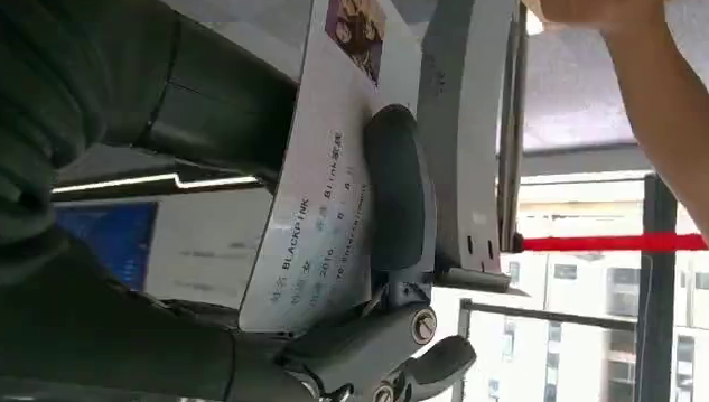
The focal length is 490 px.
closest between the spot at (600, 96) and the spot at (481, 5): the spot at (481, 5)
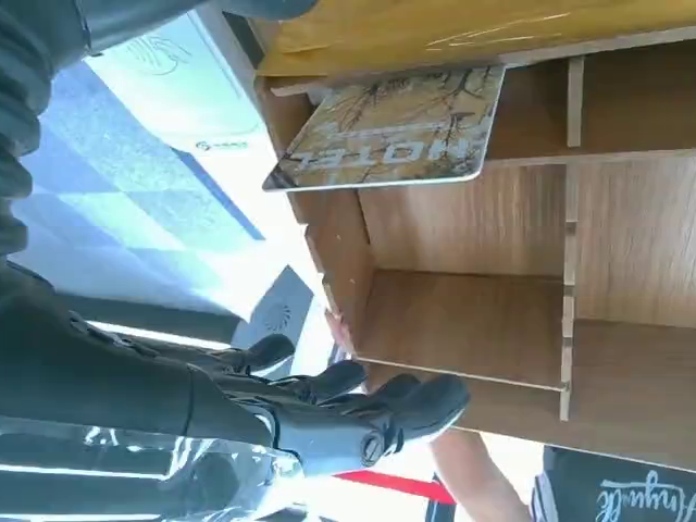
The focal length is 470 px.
closest between the spot at (629, 426) and the card at (389, 131): the card at (389, 131)
